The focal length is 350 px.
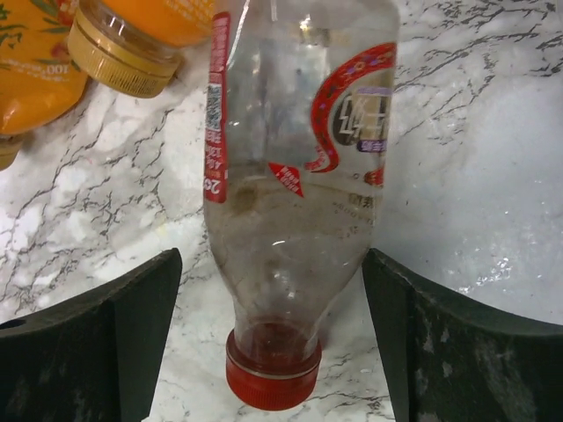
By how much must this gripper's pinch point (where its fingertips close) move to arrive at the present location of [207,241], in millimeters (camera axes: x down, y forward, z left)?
(-6, 23, 33)

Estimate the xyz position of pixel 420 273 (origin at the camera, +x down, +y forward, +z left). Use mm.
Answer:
(26, 147, -59)

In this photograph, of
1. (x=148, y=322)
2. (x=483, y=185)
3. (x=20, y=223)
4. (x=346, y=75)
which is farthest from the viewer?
(x=20, y=223)

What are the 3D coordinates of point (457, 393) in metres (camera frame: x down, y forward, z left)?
(0.037, 0.070, -0.036)

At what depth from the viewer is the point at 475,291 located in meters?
0.14

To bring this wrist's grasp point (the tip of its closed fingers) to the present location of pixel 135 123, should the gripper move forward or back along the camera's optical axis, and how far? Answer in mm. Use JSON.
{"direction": "forward", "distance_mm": 23}

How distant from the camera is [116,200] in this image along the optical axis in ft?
0.60

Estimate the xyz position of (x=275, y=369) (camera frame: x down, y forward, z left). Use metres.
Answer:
(0.058, 0.127, 0.003)

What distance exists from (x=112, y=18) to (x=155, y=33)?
1.6 centimetres

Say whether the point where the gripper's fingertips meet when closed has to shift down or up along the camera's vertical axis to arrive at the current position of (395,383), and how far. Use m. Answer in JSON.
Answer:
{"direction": "down", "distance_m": 0.035}

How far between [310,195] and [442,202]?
7.0 cm

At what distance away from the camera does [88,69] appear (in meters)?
0.13

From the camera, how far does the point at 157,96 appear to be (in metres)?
0.17

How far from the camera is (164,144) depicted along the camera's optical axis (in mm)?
170

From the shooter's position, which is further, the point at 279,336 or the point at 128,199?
the point at 128,199

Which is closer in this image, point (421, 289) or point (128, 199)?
point (421, 289)

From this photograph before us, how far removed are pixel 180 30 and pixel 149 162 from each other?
0.241ft

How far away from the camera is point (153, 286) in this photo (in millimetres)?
121

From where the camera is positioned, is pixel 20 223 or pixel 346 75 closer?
pixel 346 75

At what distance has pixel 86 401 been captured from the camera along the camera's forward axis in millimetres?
80

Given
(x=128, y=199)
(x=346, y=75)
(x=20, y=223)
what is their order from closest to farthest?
(x=346, y=75), (x=128, y=199), (x=20, y=223)

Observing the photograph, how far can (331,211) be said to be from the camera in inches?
4.03

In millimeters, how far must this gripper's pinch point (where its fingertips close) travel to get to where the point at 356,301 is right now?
45

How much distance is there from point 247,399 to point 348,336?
2.14 inches

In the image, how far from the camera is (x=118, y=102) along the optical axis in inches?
6.81

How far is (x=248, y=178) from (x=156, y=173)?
9.3 centimetres

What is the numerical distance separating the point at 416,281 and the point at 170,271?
0.303 ft
